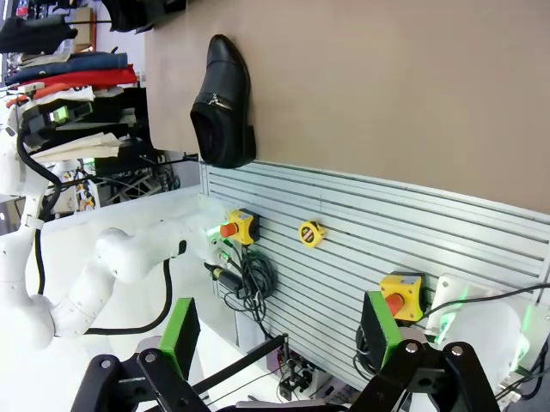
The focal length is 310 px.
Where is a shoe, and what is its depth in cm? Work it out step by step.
Position in the image: (223, 102)
Endpoints: (192, 103), (250, 99)
Size in pixels = sqrt((250 - 192)^2 + (103 - 99)^2) = 58 px
Real size ≈ 10.8 cm
Depth = focal length * real size / size in pixels = 310 * 10.8 / 58 = 57.7 cm
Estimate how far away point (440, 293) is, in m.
0.504
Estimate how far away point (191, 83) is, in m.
0.710
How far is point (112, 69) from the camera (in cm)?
149.8
